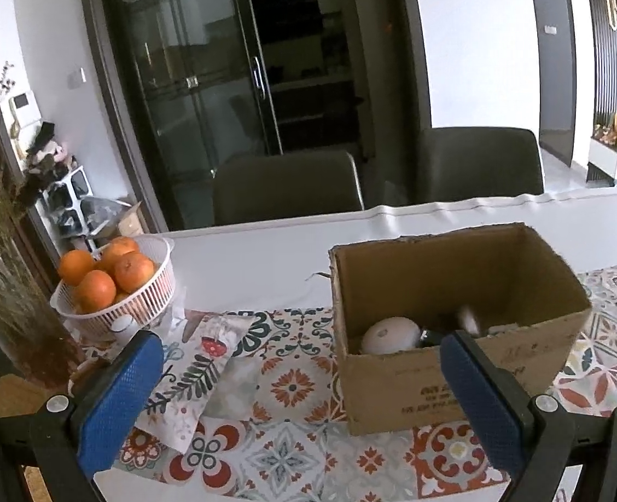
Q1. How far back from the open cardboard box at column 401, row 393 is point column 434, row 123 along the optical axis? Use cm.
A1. 110.0 cm.

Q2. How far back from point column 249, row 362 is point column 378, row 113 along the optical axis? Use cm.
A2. 114.0 cm.

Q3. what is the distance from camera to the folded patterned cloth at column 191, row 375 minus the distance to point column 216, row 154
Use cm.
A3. -130.2 cm.

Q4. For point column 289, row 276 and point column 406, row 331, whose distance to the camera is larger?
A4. Point column 289, row 276.

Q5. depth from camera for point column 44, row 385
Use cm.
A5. 37.0 cm.

